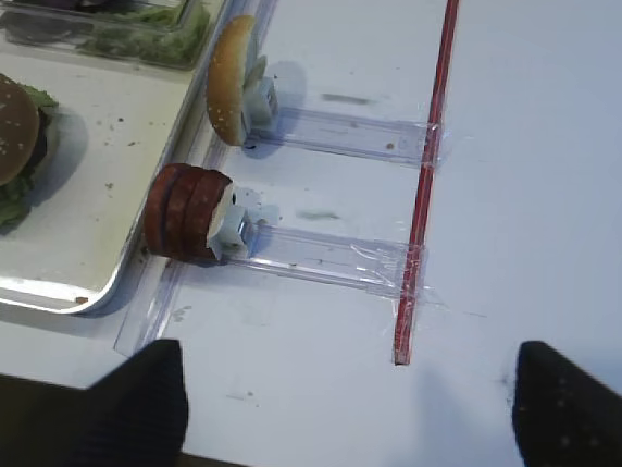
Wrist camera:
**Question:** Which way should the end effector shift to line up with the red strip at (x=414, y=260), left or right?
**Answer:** right

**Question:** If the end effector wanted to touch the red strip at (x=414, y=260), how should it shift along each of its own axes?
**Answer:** 4.8 cm to the right, 8.4 cm down, 24.8 cm forward

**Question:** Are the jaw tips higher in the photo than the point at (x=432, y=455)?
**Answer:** yes

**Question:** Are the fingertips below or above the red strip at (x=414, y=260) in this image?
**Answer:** below

